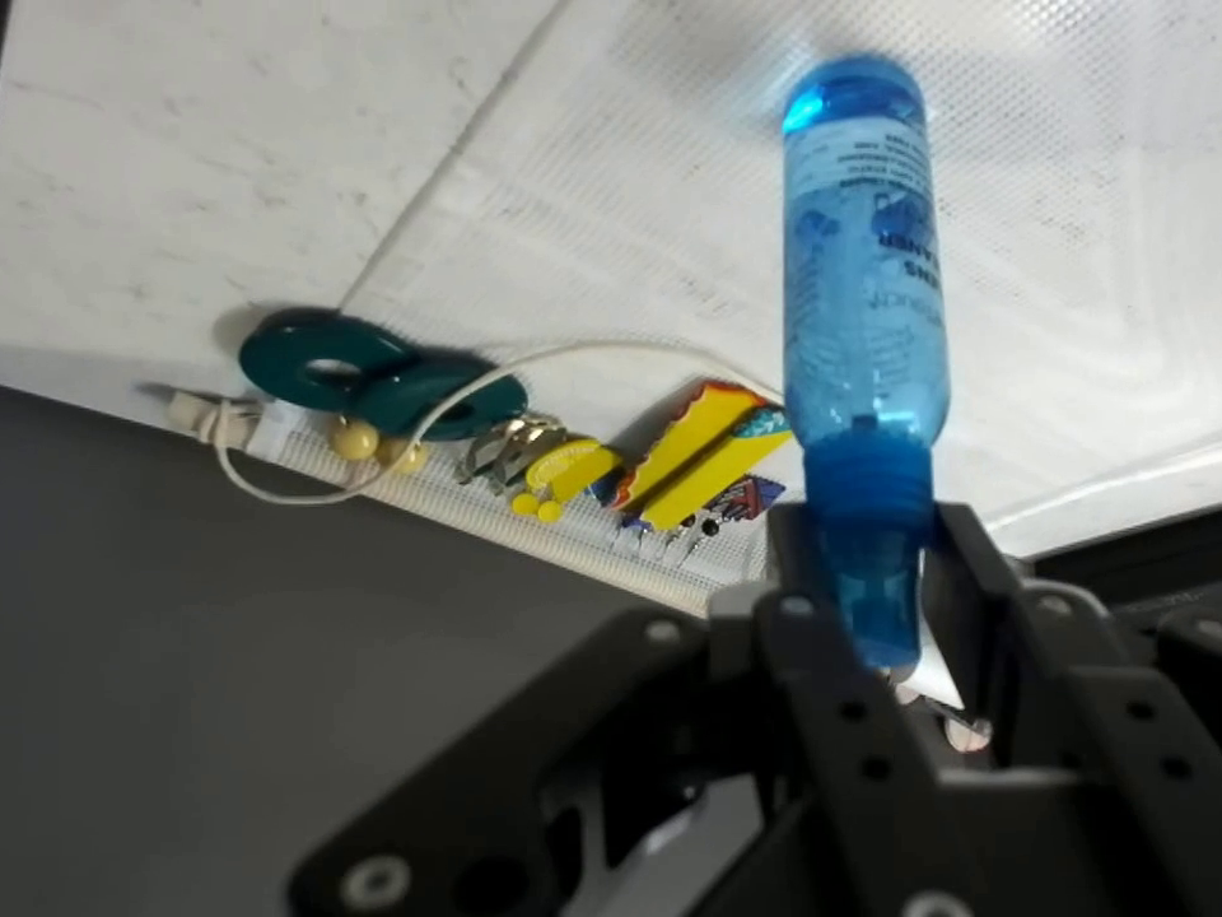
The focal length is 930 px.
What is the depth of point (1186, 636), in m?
0.118
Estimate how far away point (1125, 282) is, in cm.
26.5
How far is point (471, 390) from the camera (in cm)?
30.9
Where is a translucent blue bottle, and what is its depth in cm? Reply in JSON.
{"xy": [868, 364], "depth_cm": 16.8}
